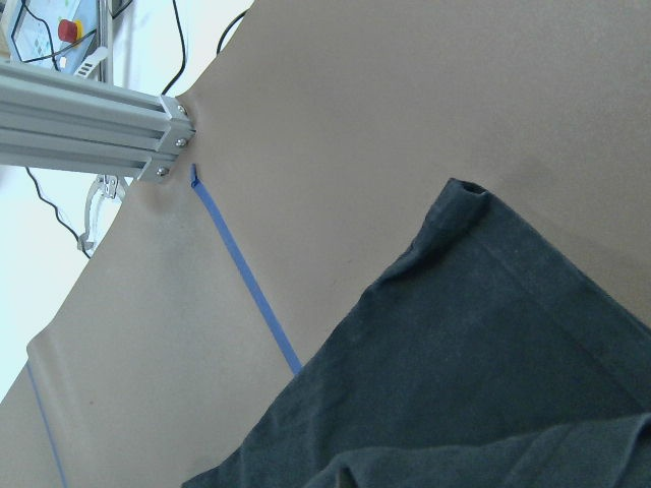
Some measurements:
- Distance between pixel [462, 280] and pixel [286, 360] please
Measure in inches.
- 5.5 inches.
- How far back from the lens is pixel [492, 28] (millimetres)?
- 233 millimetres.
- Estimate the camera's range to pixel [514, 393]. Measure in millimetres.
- 217 millimetres.
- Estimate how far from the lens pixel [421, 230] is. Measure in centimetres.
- 24.9 centimetres.
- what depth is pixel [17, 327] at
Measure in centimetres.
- 85.7 centimetres.
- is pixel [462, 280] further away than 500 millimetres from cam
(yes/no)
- No.
